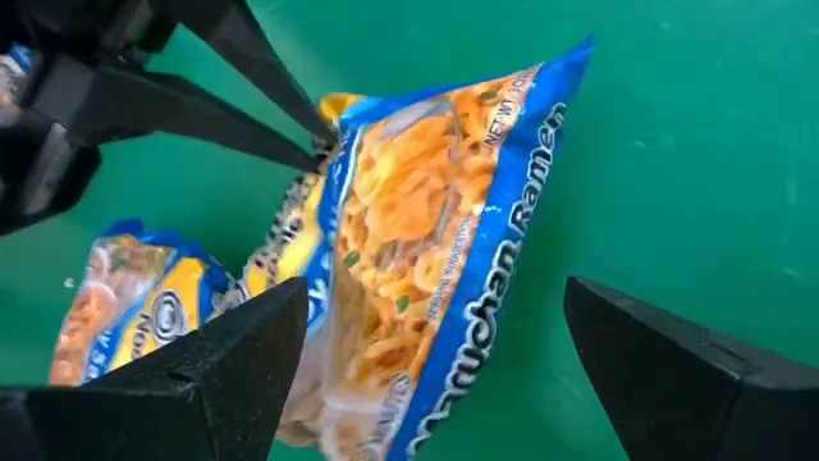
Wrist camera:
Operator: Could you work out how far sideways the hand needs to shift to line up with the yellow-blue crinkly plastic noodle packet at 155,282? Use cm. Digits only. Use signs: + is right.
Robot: -13.1
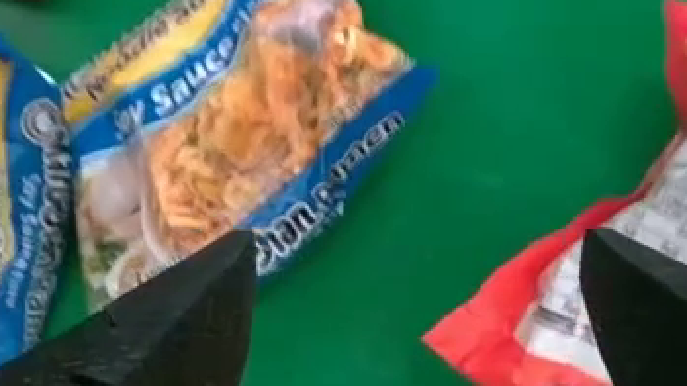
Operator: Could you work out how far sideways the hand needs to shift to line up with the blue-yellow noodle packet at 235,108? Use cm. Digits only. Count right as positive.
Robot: -5.2
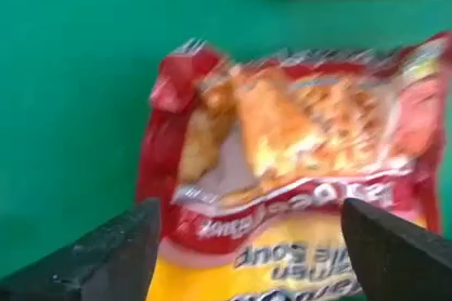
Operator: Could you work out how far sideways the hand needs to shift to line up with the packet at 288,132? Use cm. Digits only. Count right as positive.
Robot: 1.1
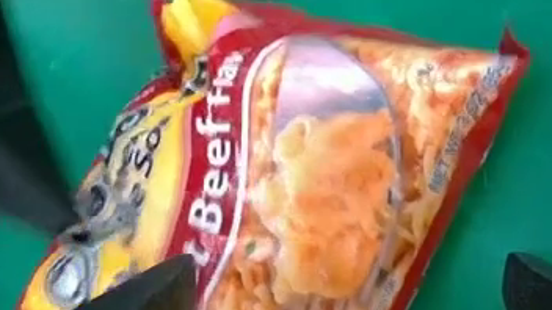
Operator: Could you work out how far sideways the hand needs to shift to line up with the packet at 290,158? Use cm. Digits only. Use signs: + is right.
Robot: -1.6
